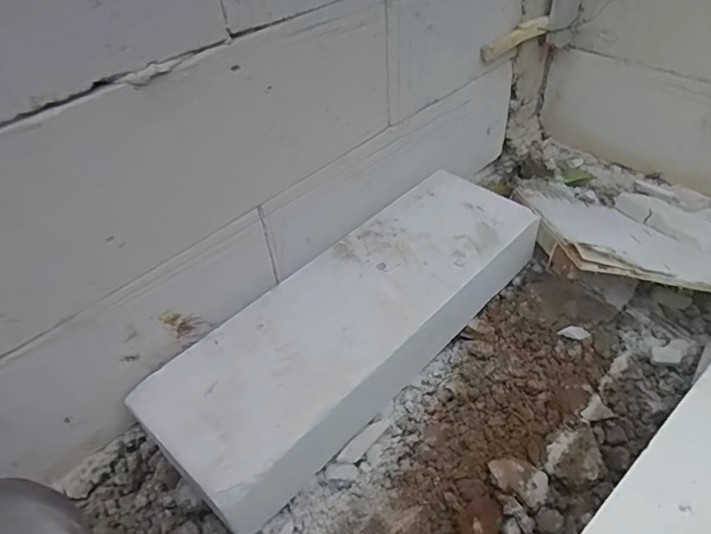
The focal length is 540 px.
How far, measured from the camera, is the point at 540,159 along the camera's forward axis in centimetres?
112.9

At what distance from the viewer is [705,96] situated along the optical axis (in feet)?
2.976

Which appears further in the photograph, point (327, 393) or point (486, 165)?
point (486, 165)

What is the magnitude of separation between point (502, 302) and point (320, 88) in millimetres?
425

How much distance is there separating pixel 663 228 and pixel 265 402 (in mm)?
732

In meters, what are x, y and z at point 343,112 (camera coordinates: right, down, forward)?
(-0.015, -0.210, 0.740)

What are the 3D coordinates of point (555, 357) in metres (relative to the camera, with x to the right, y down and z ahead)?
(0.287, 0.129, 0.748)

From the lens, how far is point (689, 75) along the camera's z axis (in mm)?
904

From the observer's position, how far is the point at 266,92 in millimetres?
639

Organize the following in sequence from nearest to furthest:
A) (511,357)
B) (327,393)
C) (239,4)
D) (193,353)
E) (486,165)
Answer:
(239,4) → (327,393) → (193,353) → (511,357) → (486,165)

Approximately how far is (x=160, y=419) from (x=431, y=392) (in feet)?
1.139

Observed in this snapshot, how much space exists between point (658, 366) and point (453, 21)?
581mm

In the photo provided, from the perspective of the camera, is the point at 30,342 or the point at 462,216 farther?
the point at 462,216

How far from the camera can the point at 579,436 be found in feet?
2.160

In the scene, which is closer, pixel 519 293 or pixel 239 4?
pixel 239 4

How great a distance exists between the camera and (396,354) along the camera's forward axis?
0.658 metres

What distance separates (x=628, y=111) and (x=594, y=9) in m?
0.206

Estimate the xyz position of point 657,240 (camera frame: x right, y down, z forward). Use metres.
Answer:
(0.501, -0.043, 0.860)

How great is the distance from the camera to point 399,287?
2.427ft

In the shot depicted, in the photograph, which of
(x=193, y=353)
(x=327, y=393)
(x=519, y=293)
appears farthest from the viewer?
(x=519, y=293)

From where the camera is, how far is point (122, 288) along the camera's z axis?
24.07 inches

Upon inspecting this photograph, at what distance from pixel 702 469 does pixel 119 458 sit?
673 millimetres

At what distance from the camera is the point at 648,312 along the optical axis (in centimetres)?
79.8
